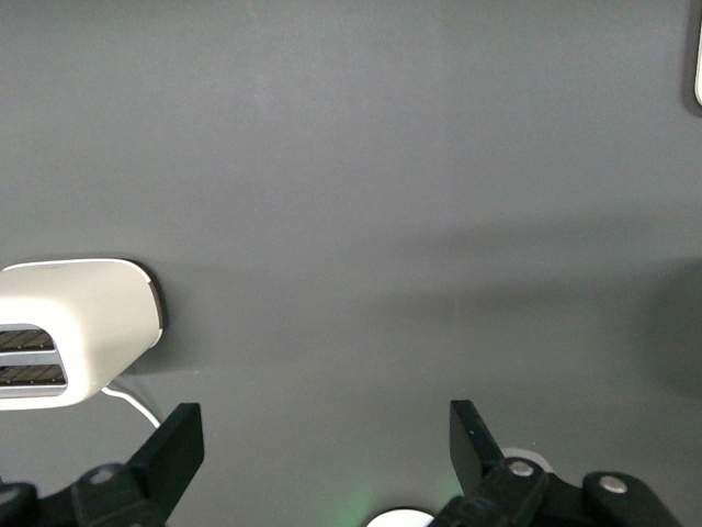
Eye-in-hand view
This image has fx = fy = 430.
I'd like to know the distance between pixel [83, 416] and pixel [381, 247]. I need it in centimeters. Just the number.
54.5

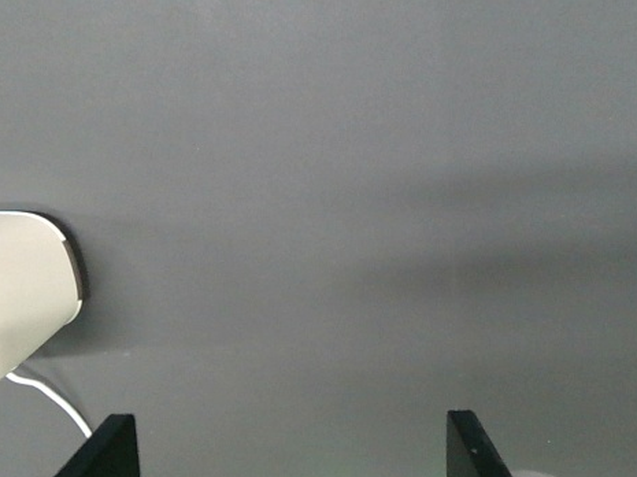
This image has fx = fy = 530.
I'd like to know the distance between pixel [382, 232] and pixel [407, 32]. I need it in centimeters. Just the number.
19.3

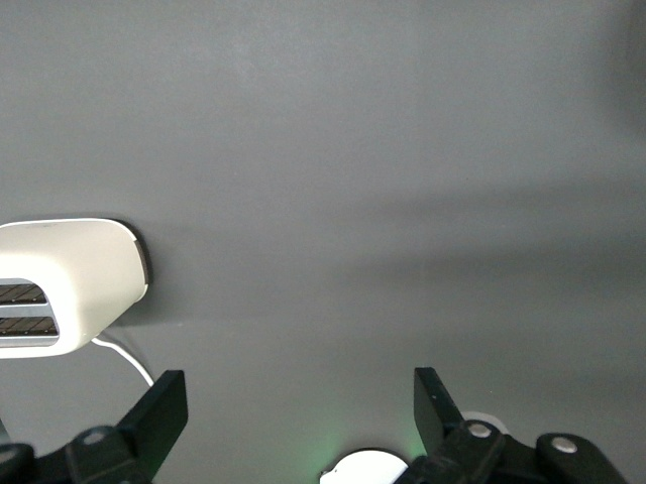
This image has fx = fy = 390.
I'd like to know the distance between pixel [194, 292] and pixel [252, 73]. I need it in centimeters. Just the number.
32.8

